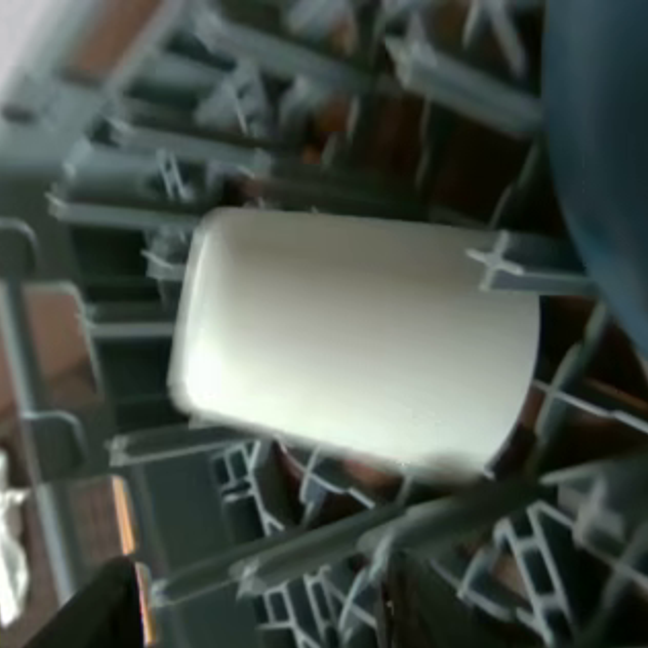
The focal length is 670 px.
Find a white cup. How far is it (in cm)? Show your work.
Position in the image: (347, 351)
Opposite edges: (180, 310), (533, 365)
Size in pixels = sqrt((533 - 180)^2 + (365 - 310)^2) = 357 px
Actual size ≈ 9.0 cm
Distance from the camera = focal length * actual size / size in pixels = 670 * 9.0 / 357 = 16.9 cm
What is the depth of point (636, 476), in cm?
18.7
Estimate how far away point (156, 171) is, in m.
0.356
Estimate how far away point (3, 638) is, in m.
0.573
